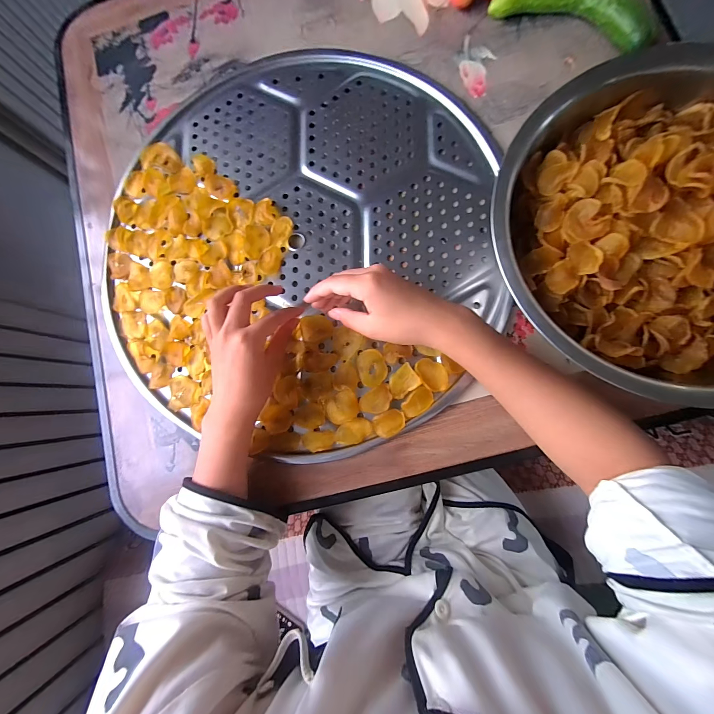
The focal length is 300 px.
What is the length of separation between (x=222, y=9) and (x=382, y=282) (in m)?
0.522

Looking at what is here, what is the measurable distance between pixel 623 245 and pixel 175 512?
18.93 inches

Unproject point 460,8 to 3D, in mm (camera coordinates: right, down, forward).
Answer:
(132, -444, 385)

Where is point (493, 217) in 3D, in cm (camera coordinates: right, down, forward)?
(12.0, -12.3, 26.6)

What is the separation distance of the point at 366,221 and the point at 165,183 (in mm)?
268

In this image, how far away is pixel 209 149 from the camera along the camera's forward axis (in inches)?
15.84

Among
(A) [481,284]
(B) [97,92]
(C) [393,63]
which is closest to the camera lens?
(A) [481,284]

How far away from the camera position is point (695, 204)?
0.851ft

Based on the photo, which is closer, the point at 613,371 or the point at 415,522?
the point at 613,371

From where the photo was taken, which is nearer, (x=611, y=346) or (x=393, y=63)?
(x=611, y=346)

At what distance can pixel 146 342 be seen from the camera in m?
0.376

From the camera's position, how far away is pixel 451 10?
396 millimetres

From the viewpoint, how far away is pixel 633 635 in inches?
7.50

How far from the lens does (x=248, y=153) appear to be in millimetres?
395

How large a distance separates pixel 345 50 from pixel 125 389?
53.3 cm

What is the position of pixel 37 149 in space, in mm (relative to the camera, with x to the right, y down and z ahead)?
(-864, -560, 817)

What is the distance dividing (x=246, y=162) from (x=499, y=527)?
57.6cm

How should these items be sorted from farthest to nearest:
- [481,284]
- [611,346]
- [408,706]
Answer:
1. [481,284]
2. [611,346]
3. [408,706]

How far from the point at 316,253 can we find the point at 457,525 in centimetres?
40.0

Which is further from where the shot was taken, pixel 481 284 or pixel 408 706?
pixel 481 284

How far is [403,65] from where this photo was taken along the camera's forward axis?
0.393 metres

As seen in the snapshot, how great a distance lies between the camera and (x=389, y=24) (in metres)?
0.405

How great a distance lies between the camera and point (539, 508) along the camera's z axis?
19.40 inches
